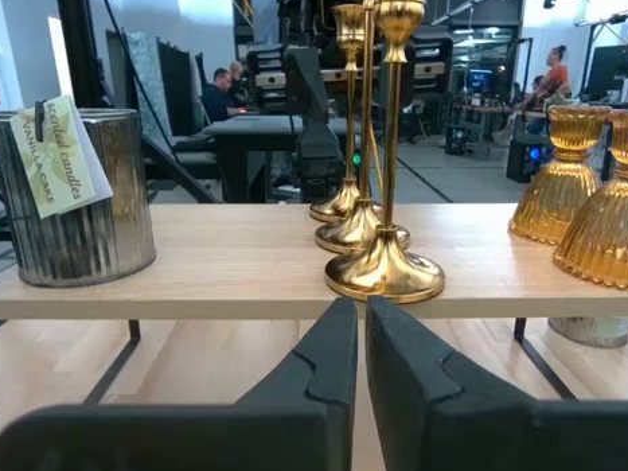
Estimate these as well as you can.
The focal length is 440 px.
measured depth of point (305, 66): 15 inches
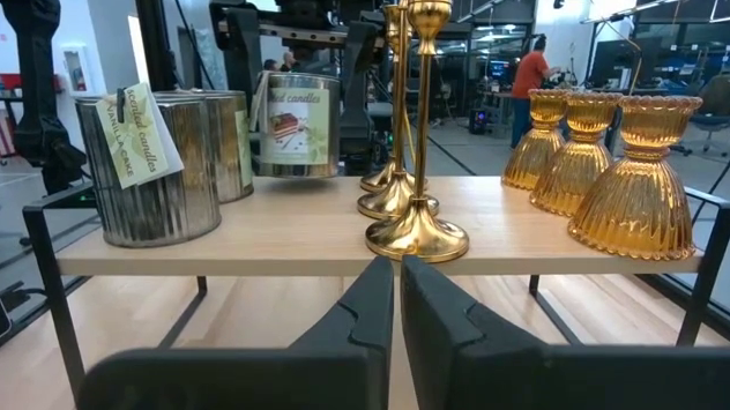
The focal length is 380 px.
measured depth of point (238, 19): 14 inches
